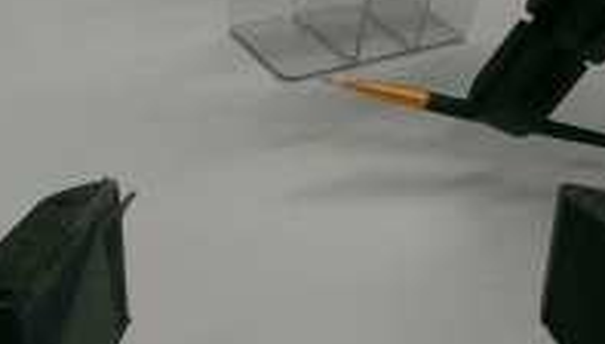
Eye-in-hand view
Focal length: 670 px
From the look of it, the spot at pixel <109, 105> is 11.6 inches from the camera.
Along the camera's viewing axis, the spot at pixel <185, 259> is 9.1 inches out.
Of the spot at pixel <535, 118> and the spot at pixel <588, 118>, the shallower in depth is the spot at pixel <535, 118>.
